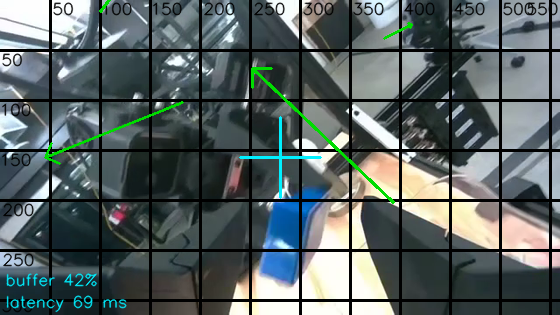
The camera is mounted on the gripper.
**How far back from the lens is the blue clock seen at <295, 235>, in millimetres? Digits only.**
123

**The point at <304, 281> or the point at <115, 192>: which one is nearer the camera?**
point at <115, 192>

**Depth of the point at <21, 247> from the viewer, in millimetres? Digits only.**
4322

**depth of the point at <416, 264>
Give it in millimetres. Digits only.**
72

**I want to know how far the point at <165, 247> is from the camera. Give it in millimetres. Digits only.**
65

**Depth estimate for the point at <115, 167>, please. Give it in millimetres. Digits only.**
172

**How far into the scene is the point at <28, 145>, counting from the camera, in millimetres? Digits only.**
4228

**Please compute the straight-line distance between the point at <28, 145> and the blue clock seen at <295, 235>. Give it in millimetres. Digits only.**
5624

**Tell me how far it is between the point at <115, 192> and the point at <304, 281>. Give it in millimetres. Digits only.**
385

